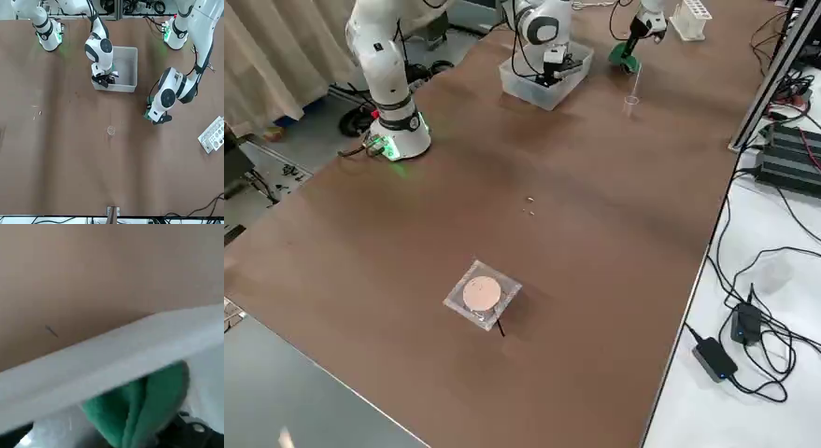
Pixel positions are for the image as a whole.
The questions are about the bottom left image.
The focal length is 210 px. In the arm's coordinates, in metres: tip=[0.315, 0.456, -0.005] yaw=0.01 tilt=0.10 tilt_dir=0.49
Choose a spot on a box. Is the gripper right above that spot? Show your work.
Box: at (108, 354)
Where the gripper would land: (91, 391)
Gap right in the picture ≈ 0.007 m
Gap up in the picture ≈ 0.041 m
Picture right, in the arm's axes = (cos(yaw), sin(yaw)) = (cos(0.01), sin(0.01)) = (1.000, 0.010)
Picture up, in the arm's axes = (-sin(yaw), cos(yaw)) = (-0.010, 1.000)
Move = gap right · picture right + gap up · picture up = 0.007 · (1.000, 0.010) + 0.041 · (-0.010, 1.000) = (0.007, 0.041) m
Goal = tip + move = (0.315, 0.456) + (0.007, 0.041) = (0.322, 0.497) m
Length of the move = √(0.007² + 0.041²) = 0.042 m
Lined up (within 0.02 m)? 0.042 ≥ 0.02, so no
